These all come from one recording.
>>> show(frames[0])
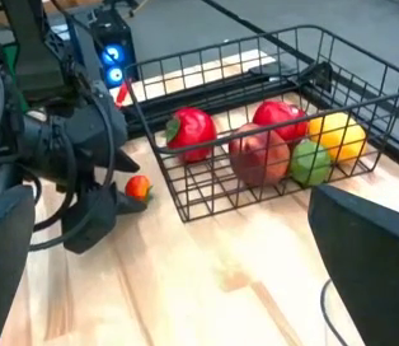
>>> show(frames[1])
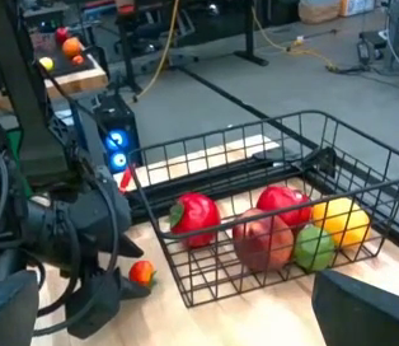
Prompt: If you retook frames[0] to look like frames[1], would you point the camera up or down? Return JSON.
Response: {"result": "up"}

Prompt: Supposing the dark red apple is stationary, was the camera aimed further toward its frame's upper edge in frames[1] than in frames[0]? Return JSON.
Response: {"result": "yes"}

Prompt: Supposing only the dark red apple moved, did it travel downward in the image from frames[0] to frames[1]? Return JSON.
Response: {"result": "yes"}

